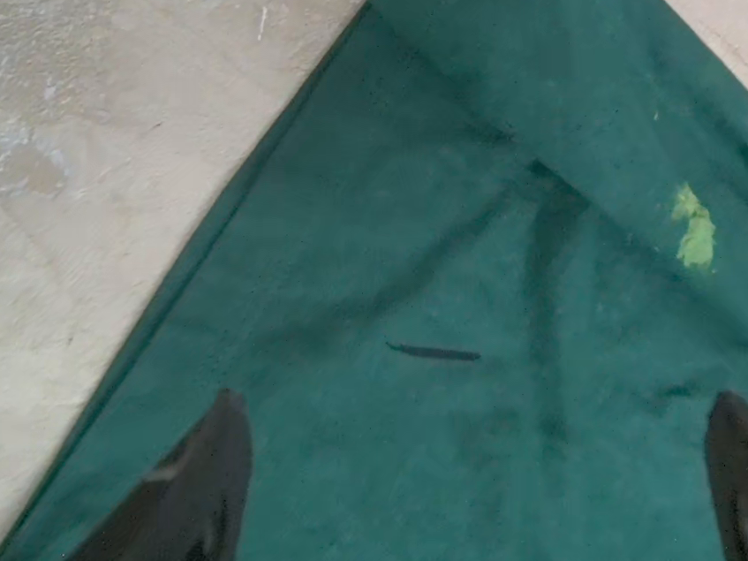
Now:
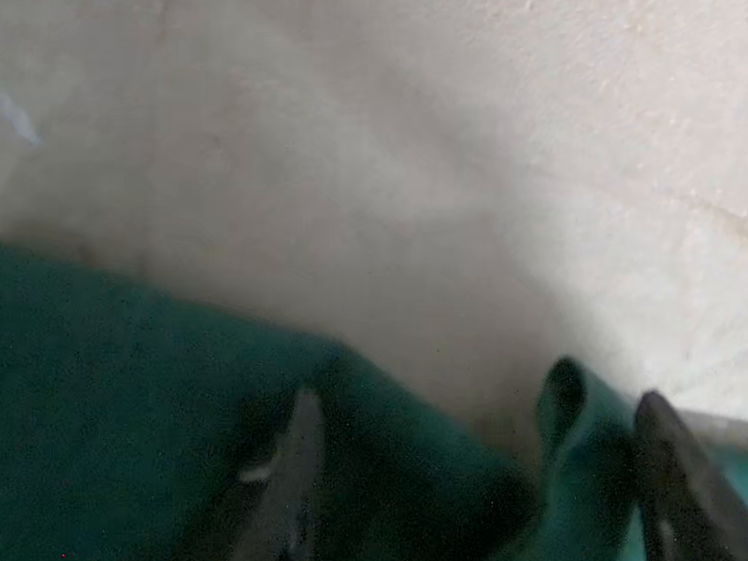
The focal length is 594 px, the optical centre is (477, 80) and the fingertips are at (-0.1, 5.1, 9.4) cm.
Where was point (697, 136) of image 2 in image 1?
[714, 5]
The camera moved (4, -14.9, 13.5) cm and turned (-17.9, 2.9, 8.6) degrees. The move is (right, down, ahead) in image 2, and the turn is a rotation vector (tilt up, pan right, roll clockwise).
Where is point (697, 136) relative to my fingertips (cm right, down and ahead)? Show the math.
Match in image 1: (714, 5)
Lens distortion: small
Corrected for the turn = (714, 5) rotated by (17.9, -2.9, -8.6) degrees = (673, -231)
Parallax in y = -231 - 136 = -367 px
Pixels from centre = -231 - 80 = -311 px
Depth = (focal length × move down - pixels from centre × move ahead) / parallax = (594 × (-14.9) - (-311) × 13.5) / (-367) = (-8850.6 - (-4198.5)) / (-367) = -4652.1 / (-367) = 12.7 cm
Right of the camera = (x - centre x) × depth / focal length = (697 - 477) × 12.7 / 594 = 4.7 cm
Down from the camera = (y - centre y) × depth / focal length = (136 - 80) × 12.7 / 594 = 1.2 cm
Offset = (right, down, depth) - fingertips = (4.7, 1.2, 12.7) - (-0.1, 5.1, 9.4) = (4.8, -3.9, 3.3) cm
Would closing now pinch that exact spot? no
